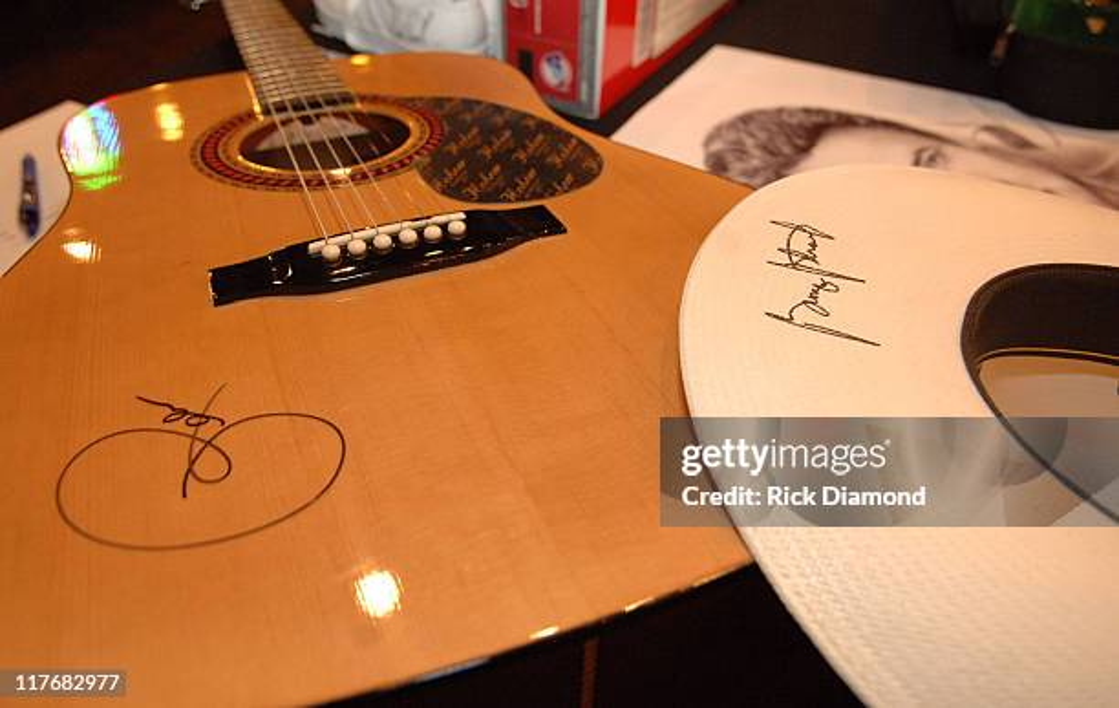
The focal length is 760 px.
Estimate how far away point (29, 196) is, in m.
0.625
